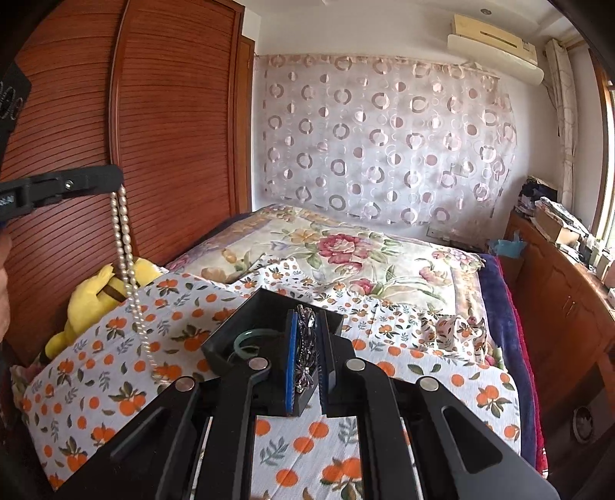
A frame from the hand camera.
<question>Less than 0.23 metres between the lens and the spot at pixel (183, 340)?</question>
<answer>No.</answer>
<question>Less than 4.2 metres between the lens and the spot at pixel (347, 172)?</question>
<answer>Yes.</answer>
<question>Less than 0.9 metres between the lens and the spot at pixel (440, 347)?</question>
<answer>Yes.</answer>
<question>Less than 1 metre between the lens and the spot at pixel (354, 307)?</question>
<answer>Yes.</answer>
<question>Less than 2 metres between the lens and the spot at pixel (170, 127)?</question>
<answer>Yes.</answer>
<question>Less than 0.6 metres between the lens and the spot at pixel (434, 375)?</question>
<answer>Yes.</answer>
